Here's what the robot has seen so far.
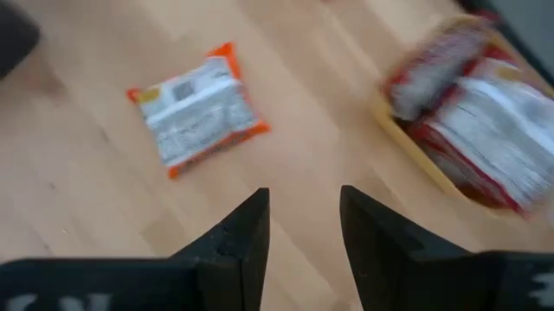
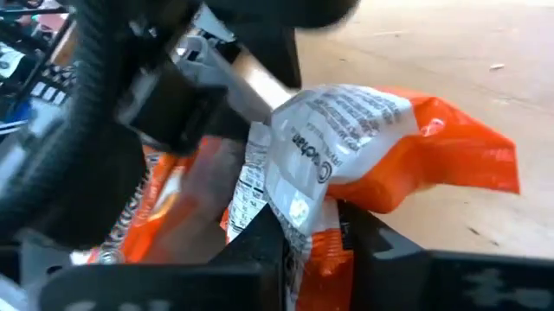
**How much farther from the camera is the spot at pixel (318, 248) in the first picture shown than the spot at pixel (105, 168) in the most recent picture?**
28.0 centimeters

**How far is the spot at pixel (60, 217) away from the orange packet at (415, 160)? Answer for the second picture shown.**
10.1 centimeters

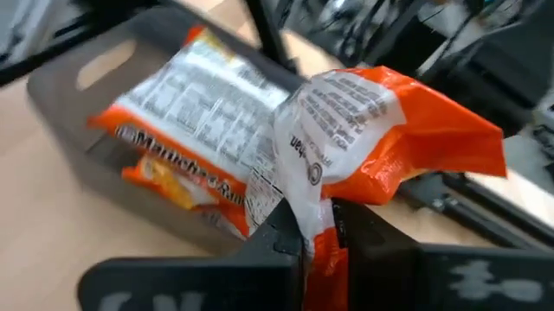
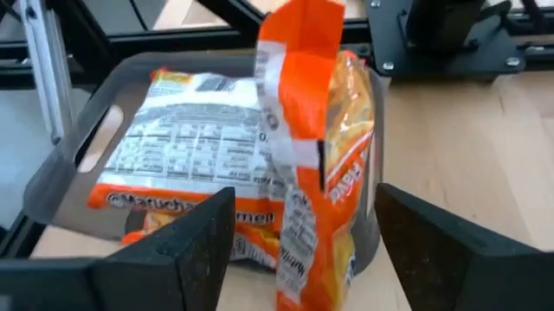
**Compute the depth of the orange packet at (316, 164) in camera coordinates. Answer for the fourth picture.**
9.2 centimeters

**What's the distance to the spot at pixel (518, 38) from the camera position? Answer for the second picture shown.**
13.3 centimeters

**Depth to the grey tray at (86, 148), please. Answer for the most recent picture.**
28.1 centimeters

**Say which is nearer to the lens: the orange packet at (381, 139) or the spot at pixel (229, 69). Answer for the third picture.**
the orange packet at (381, 139)

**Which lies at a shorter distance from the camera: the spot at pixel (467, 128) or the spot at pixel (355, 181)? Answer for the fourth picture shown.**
the spot at pixel (355, 181)

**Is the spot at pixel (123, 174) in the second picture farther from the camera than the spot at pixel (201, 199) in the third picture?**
no

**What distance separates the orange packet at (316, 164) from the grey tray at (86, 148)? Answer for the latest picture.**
27.9 centimeters

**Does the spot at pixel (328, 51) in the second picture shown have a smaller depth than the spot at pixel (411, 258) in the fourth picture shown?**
no

